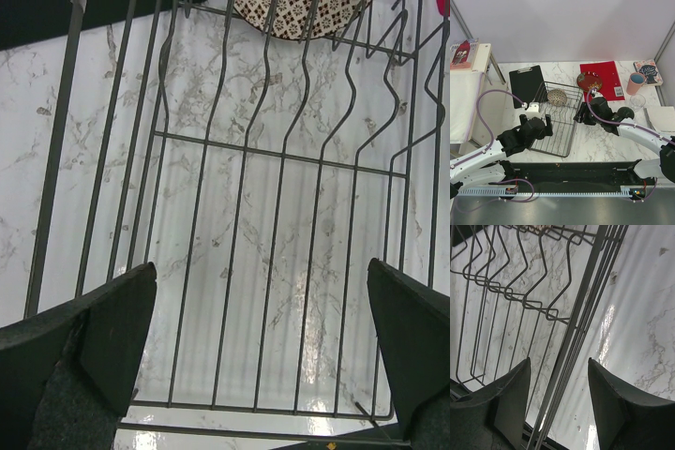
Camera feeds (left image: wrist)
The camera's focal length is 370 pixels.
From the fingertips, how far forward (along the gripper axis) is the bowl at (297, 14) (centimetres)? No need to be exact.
24
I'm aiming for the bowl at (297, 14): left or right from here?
right
